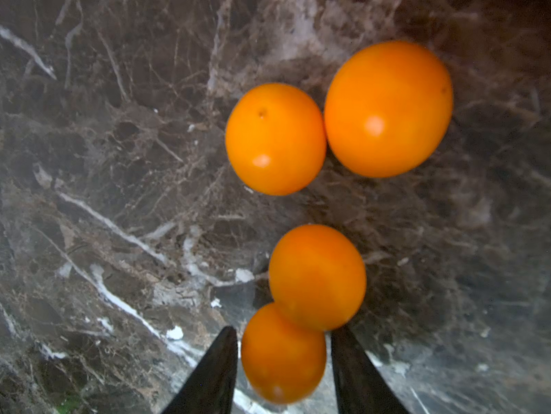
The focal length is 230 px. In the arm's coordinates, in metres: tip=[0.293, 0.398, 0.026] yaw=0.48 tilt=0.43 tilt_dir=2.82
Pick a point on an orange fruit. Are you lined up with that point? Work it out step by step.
Orange fruit: at (390, 95)
Spot straight below the gripper: (285, 338)
Offset right in the image ≈ 0.032 m
Offset up in the image ≈ 0.080 m
Image right, in the arm's axes = (cos(yaw), sin(yaw)) = (cos(0.48), sin(0.48)) = (0.887, 0.462)
Image up, in the arm's axes = (-sin(yaw), cos(yaw)) = (-0.462, 0.887)
Move = offset right * image right + offset up * image up = 0.032 * (0.887, 0.462) + 0.080 * (-0.462, 0.887) = (-0.009, 0.086) m
Goal = tip + move = (0.293, 0.398) + (-0.009, 0.086) = (0.284, 0.484) m
Distance to move = sqrt((-0.009)^2 + 0.086^2) = 0.086 m
Lined up (within 0.02 m)? 0.086 >= 0.02, so no
